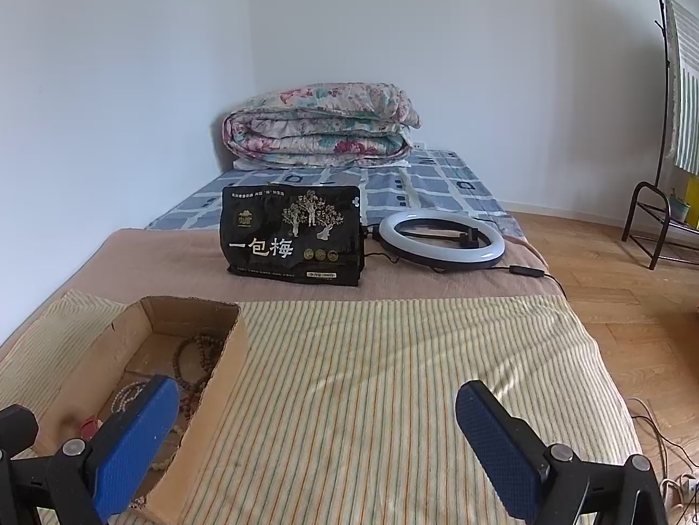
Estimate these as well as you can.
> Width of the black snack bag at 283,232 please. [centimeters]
About 15.3 centimeters.
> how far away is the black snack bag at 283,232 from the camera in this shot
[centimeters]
Approximately 53.4 centimeters.
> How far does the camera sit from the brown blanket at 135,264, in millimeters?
640 millimeters from the camera.
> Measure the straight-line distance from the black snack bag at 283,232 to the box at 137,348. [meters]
Approximately 0.286 meters.
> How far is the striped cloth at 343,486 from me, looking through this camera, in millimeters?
Roughly 258 millimeters.
